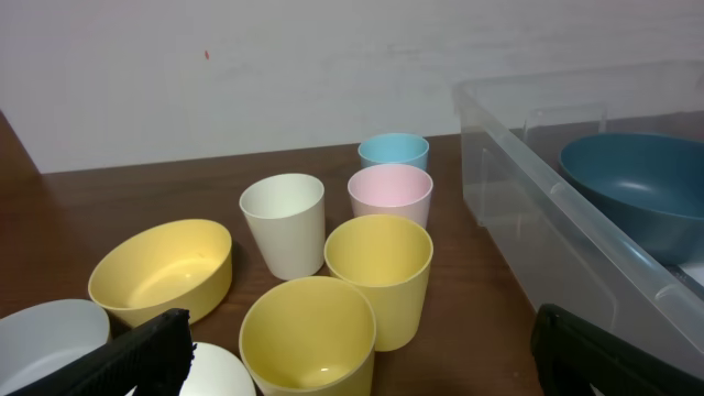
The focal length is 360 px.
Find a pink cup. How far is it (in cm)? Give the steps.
Location: (389, 187)
Edge pixels: (348, 185), (430, 198)
Apparent size = sqrt((430 - 348)**2 + (198 - 185)**2) = 83 px
True size ~ 7.7 cm
Distance from the camera = focal length * true size / apparent size = 360 * 7.7 / 83 = 33.4 cm
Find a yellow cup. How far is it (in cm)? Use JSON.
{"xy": [309, 325], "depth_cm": 24.2}
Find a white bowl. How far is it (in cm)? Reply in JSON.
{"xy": [57, 330], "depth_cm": 28.9}
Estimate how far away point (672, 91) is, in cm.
39.2
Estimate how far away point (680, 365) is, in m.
0.135
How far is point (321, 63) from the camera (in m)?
0.544
